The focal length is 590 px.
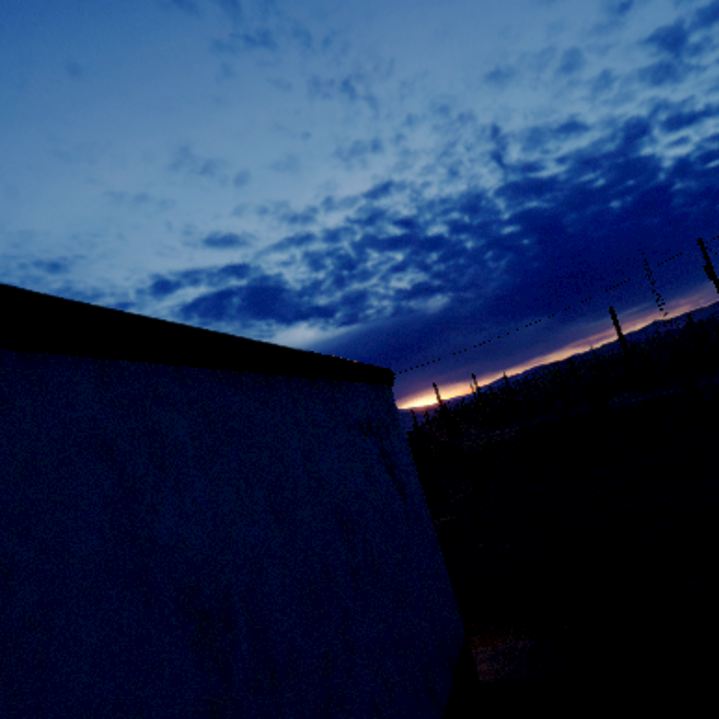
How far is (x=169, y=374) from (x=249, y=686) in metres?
1.90

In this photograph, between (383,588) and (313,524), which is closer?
(313,524)

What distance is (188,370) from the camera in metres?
4.12

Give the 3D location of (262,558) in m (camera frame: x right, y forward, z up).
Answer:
(-0.63, 4.24, -1.36)

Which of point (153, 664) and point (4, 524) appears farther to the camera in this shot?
point (153, 664)

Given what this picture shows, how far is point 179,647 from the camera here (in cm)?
320

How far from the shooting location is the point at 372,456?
24.6ft

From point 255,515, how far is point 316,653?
45.6 inches

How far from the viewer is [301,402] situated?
584 centimetres

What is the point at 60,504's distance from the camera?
2801 mm

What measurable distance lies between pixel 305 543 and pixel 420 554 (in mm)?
3685

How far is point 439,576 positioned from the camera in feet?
28.7

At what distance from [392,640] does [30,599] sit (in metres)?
4.36

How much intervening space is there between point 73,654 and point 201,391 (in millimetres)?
1852

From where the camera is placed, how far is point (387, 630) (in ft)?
19.8

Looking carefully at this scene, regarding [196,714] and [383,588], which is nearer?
[196,714]

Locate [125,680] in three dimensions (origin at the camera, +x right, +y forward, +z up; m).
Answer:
(-1.00, 2.82, -1.40)

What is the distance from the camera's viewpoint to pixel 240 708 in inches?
138

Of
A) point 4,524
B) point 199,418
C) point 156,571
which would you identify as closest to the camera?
point 4,524

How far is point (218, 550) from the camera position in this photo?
378 centimetres

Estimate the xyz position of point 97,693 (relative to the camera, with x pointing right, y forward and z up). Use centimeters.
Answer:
(-105, 266, -137)

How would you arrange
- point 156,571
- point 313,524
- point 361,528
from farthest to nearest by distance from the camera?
1. point 361,528
2. point 313,524
3. point 156,571

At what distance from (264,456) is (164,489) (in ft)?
4.29
